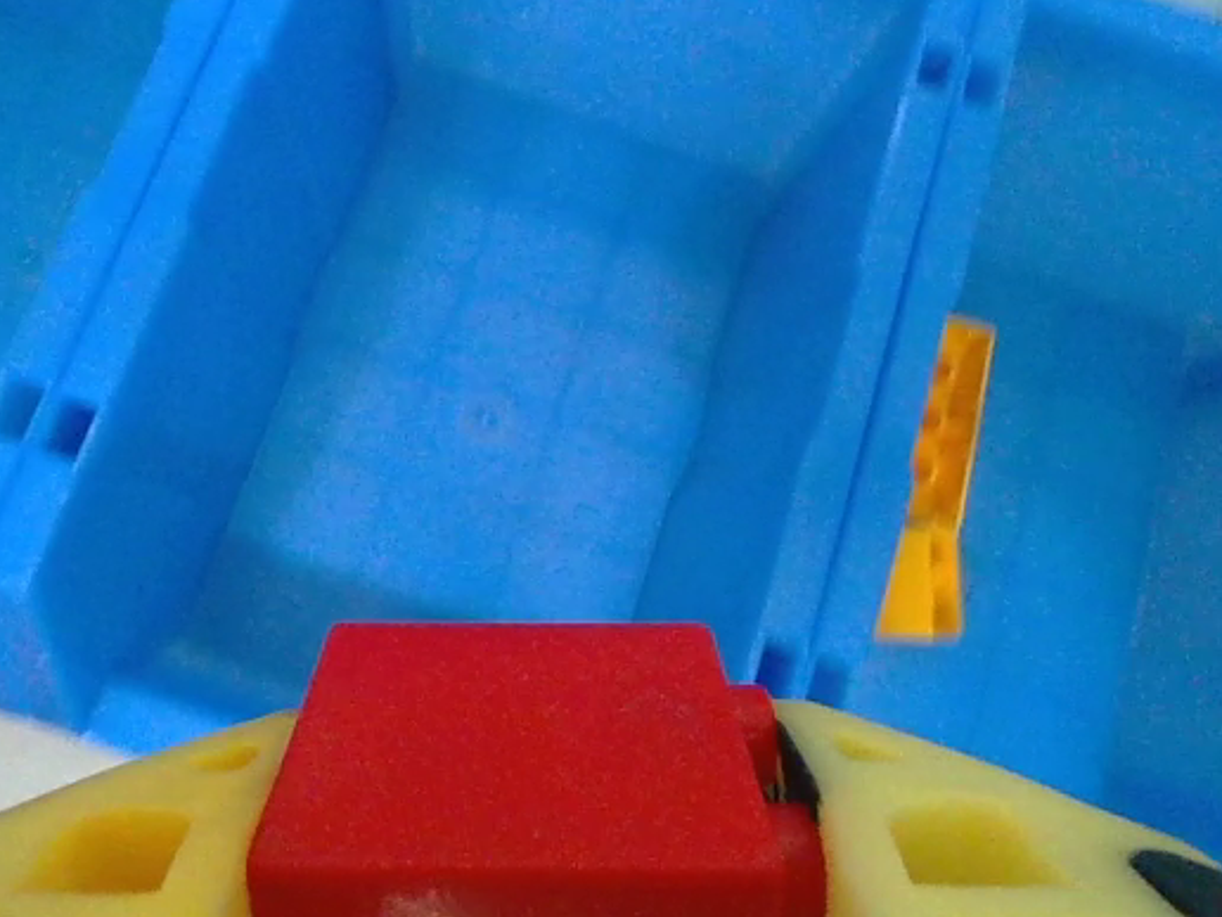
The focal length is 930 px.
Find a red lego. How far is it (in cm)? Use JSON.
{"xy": [522, 797], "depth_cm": 7.0}
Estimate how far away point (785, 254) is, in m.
0.260
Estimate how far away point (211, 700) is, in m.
0.240
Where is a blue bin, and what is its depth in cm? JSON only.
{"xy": [496, 311], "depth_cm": 29.8}
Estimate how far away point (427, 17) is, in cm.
28.7
